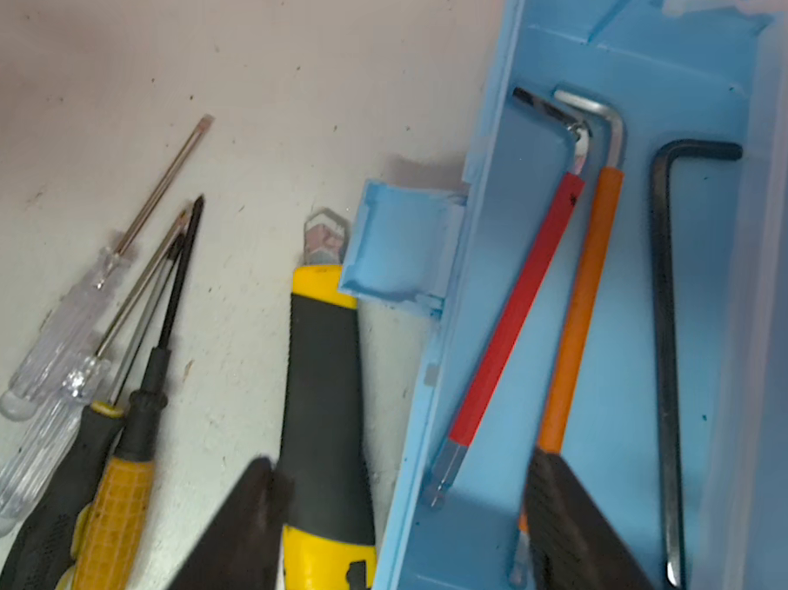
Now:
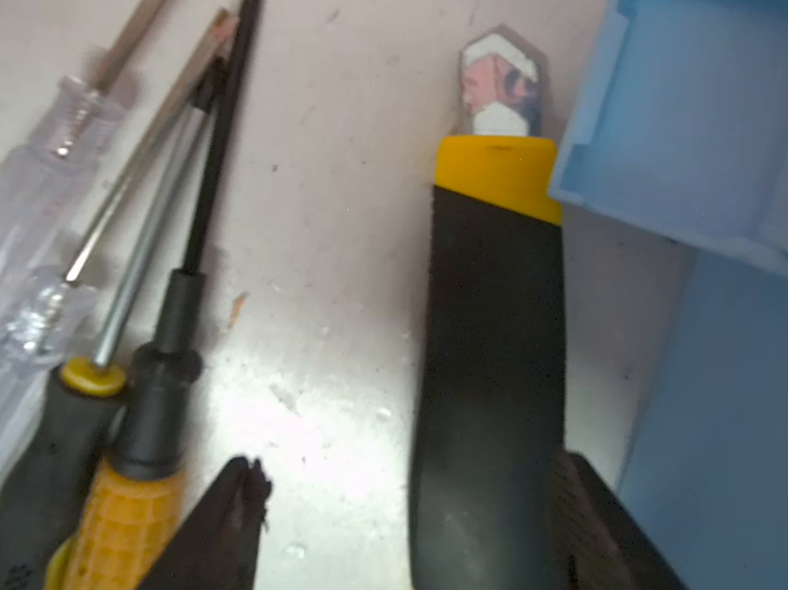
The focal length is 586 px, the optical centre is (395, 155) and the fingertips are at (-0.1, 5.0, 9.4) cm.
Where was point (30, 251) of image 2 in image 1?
[77, 341]
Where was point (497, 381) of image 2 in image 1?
[320, 401]
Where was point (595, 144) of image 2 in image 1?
[357, 265]
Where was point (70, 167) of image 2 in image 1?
[100, 294]
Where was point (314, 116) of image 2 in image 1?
[230, 261]
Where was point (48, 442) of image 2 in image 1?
[82, 444]
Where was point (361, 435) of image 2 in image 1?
[255, 441]
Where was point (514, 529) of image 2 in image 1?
[335, 483]
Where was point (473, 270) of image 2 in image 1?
[307, 339]
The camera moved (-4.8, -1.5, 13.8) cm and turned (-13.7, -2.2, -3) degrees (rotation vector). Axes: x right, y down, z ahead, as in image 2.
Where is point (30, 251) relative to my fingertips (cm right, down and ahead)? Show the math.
Match in image 1: (77, 341)
Lens distortion: small
With the camera's turn undone = (77, 341) rotated by (13.7, 2.2, 3) degrees = (113, 178)
Parallax in x = 113 - 30 = 83 px
Pixels from centre = 113 - 395 = -282 px
Depth = (focal length · move right - pixels from centre · move ahead) / parallax = (586 · (-4.8) - (-282) · 13.8) / 83 = (-2812.8 - (-3891.6)) / 83 = 1078.8 / 83 = 13.0 cm
Right of the camera = (x - centre x) · depth / focal length = (30 - 395) · 13.0 / 586 = -8.1 cm
Down from the camera = (y - centre y) · depth / focal length = (251 - 155) · 13.0 / 586 = 2.1 cm
From the fingertips = (right, down, depth) - fingertips = (-8.1, 2.1, 13.0) - (-0.1, 5.0, 9.4) = (-8.0, -2.9, 3.6) cm
Would closing now pinch that exact spot? no
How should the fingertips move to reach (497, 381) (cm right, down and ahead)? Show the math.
Match in image 1: (320, 401)
Lens distortion: small
With the camera's turn undone = (320, 401) rotated by (13.7, 2.2, 3) degrees = (339, 245)
Parallax in x = 339 - 497 = -158 px
Pixels from centre = 339 - 395 = -56 px
Depth = (focal length · move right - pixels from centre · move ahead) / parallax = (586 · (-4.8) - (-56) · 13.8) / (-158) = (-2812.8 - (-772.8)) / (-158) = -2040 / (-158) = 12.9 cm
Right of the camera ≈ 2.3 cm
Down from the camera ≈ 4.7 cm
From the fingertips = (right, down, depth) - fingertips = (2.3, 4.7, 12.9) - (-0.1, 5.0, 9.4) = (2.4, -0.3, 3.5) cm
Would closing now pinch that exact spot? no
